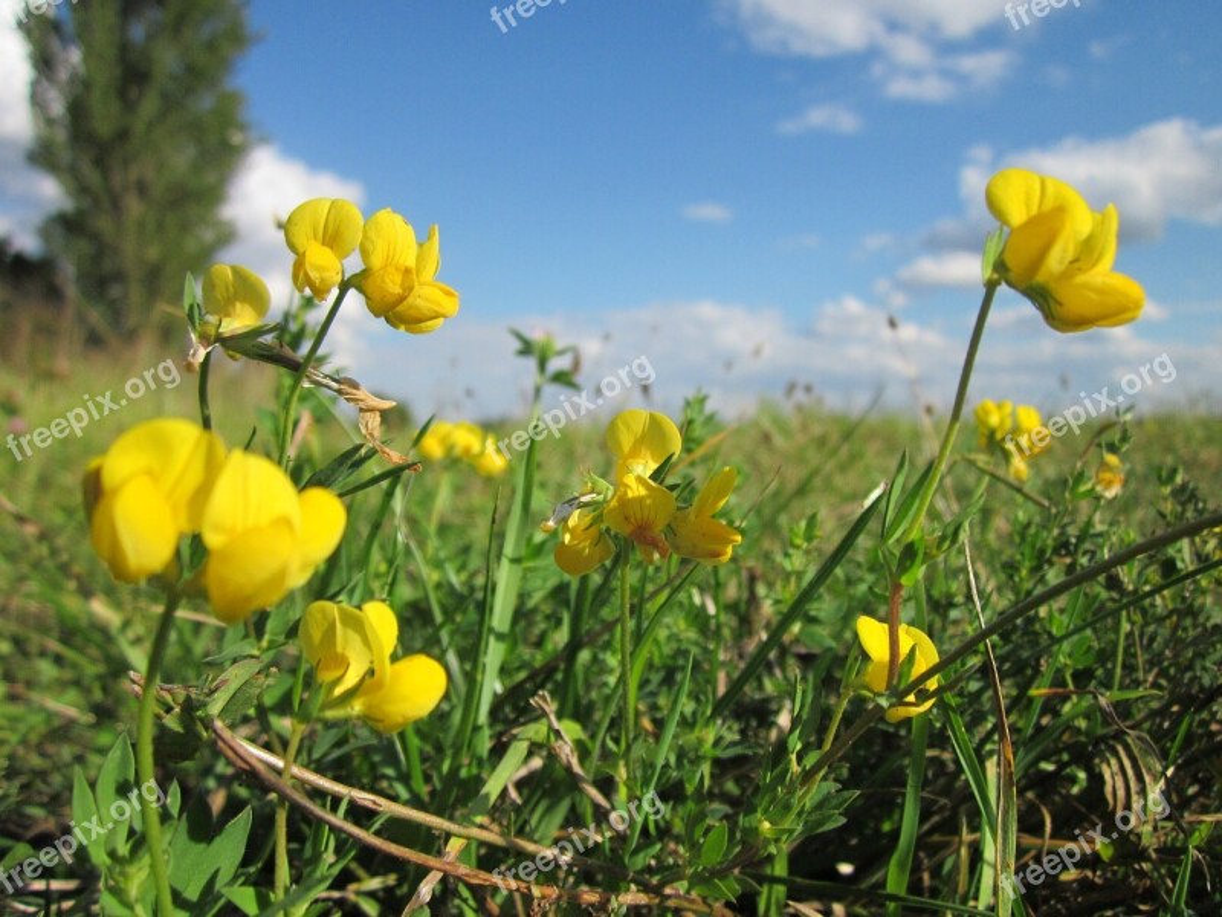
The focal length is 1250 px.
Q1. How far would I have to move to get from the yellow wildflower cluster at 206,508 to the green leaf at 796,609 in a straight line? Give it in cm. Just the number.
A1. 10.0

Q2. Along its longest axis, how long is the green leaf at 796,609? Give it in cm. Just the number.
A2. 4.4

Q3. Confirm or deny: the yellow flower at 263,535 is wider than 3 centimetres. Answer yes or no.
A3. No.

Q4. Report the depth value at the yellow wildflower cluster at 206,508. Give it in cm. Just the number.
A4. 13.0

